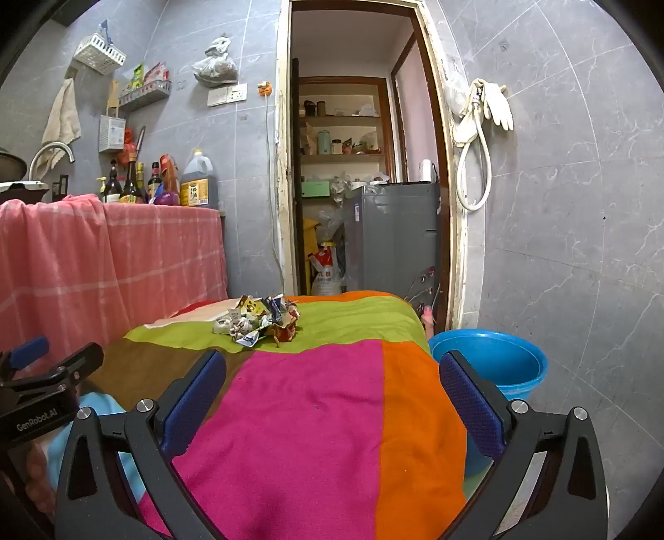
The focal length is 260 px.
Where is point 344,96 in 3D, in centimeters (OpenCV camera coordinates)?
(14.3, -170.6, 198.0)

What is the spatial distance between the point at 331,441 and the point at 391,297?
36.7cm

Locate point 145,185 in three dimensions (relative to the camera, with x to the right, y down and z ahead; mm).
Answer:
(-775, -388, 820)

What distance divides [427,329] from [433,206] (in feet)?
2.187

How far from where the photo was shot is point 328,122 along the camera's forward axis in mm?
1999

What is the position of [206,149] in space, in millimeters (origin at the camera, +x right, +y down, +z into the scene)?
(-479, -497, 823)

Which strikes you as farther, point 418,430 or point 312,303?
point 312,303

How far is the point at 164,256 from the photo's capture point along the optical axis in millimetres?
477

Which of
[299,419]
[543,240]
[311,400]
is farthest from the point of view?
[543,240]

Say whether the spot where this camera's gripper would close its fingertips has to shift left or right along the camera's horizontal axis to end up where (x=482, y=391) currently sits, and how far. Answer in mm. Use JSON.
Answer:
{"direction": "right", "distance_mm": 53}

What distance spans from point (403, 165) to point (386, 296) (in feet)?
5.887

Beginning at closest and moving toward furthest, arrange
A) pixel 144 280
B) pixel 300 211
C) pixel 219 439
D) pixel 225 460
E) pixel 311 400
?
pixel 225 460 → pixel 219 439 → pixel 311 400 → pixel 144 280 → pixel 300 211

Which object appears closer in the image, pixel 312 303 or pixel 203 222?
pixel 312 303

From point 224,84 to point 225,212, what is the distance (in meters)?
0.559

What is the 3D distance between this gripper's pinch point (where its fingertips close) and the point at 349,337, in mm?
219

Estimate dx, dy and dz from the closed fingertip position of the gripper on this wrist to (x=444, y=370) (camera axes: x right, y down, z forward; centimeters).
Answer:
(5.1, 0.6, -2.7)

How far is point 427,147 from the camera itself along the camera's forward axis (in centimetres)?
143.0

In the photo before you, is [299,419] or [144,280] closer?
[299,419]

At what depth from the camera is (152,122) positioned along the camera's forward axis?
77.2cm

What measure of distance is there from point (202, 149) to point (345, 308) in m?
0.845

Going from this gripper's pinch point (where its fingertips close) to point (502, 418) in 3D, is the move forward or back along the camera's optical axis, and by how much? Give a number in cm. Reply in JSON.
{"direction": "back", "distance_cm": 7.3}

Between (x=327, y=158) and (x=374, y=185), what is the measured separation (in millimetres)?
1024

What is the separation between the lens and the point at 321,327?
0.402 m

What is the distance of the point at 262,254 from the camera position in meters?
0.927

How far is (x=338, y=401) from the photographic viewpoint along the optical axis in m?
0.229

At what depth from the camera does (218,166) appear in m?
0.842

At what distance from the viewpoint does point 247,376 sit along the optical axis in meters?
0.266
